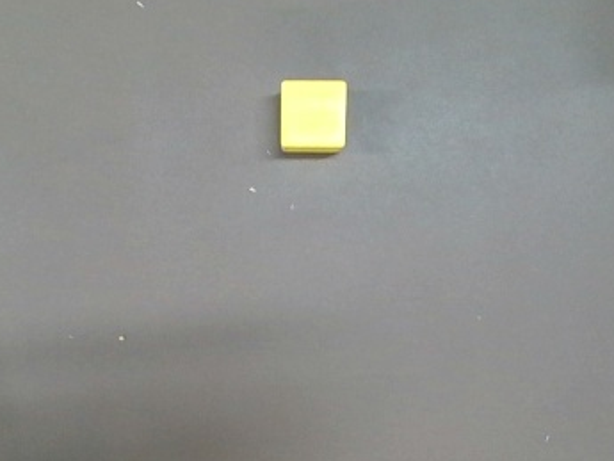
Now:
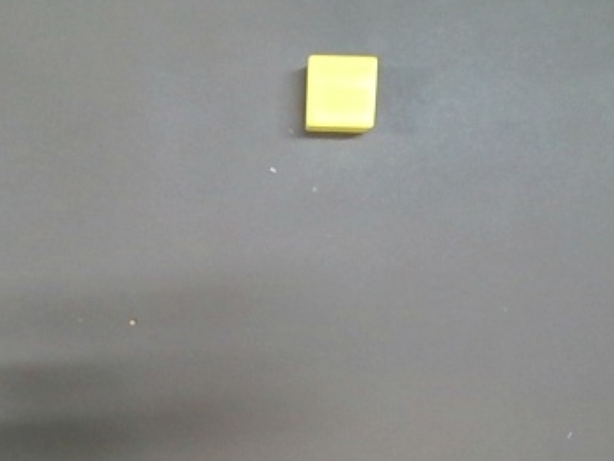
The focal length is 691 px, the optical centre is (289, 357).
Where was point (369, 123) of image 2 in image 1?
[340, 143]
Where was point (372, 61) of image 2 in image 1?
[341, 85]
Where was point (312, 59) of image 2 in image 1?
[284, 84]
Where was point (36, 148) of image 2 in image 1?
[27, 175]
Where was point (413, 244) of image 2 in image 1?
[389, 258]
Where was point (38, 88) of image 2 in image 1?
[28, 118]
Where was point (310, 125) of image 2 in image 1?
[285, 146]
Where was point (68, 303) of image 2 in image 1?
[59, 321]
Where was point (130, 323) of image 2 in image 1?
[119, 339]
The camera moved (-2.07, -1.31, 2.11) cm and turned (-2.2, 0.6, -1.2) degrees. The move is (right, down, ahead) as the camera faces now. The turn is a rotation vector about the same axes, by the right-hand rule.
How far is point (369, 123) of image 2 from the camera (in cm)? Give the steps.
Match in image 1: (340, 143)
Lens distortion: small
Corrected for the turn = (340, 143) rotated by (2.2, -0.6, 1.2) degrees = (338, 115)
Disparity in x = 338 - 369 = -31 px
Pixels from centre = 338 - 289 = 49 px
Depth = (focal length · move right - pixels from centre · move ahead) / disparity = (691 · (-2.07) - 49 · 2.11) / (-31) = (-1430.37 - 103.39) / (-31) = -1533.76 / (-31) = 49.5 cm
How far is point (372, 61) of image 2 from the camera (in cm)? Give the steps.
Match in image 1: (341, 85)
Lens distortion: small
Corrected for the turn = (341, 85) rotated by (2.2, -0.6, 1.2) degrees = (341, 55)
Disparity in x = 341 - 372 = -31 px
Pixels from centre = 341 - 289 = 52 px
Depth = (focal length · move right - pixels from centre · move ahead) / disparity = (691 · (-2.07) - 52 · 2.11) / (-31) = (-1430.37 - 109.72) / (-31) = -1540.09 / (-31) = 49.7 cm
